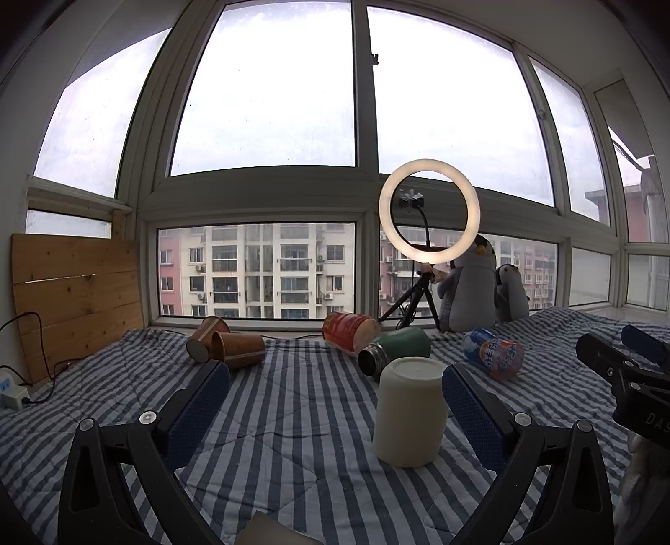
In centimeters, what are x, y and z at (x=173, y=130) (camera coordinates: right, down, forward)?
(-52.8, -50.5, 59.9)

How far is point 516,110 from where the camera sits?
74.2 cm

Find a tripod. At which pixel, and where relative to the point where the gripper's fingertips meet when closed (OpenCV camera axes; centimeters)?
(417, 292), offset (20.8, -1.9, 50.8)

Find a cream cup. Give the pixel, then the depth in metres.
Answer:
[409,413], 0.199 metres

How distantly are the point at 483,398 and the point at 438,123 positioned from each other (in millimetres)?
936

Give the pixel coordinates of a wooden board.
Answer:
[76,294]

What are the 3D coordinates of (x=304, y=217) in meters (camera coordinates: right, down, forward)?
(-0.089, -0.190, 0.698)

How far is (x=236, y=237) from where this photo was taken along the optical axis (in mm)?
720

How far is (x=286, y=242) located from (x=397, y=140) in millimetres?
481

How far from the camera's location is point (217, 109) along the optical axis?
0.63 m

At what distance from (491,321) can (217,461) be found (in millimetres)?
741

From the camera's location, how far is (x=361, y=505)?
0.15 meters

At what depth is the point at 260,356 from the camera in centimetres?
43.9

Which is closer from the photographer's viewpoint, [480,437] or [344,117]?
[480,437]

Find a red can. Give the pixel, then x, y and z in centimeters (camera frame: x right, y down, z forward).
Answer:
[350,331], at (2.6, 8.6, 48.2)

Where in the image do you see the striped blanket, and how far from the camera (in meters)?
[293, 419], 0.286 meters

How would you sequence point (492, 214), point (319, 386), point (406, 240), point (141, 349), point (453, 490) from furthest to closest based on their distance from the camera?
point (492, 214)
point (406, 240)
point (141, 349)
point (319, 386)
point (453, 490)

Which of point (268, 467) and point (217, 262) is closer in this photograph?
point (268, 467)

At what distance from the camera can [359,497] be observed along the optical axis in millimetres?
162

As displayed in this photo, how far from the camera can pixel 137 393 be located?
0.909 ft

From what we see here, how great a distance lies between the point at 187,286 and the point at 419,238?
0.72m

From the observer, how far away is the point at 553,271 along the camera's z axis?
83.8cm

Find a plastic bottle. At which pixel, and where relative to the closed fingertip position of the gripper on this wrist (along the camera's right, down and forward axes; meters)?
[494,354], offset (0.264, 0.079, 0.231)
